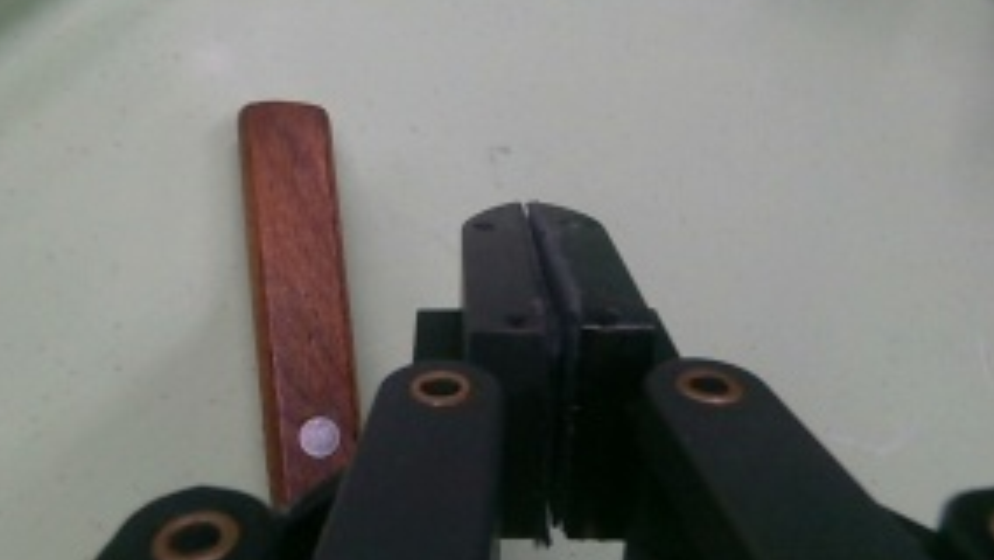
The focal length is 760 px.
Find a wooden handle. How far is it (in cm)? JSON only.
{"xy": [295, 285], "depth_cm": 12.5}
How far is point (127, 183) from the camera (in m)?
0.133
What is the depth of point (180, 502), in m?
0.061
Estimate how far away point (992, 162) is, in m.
0.199
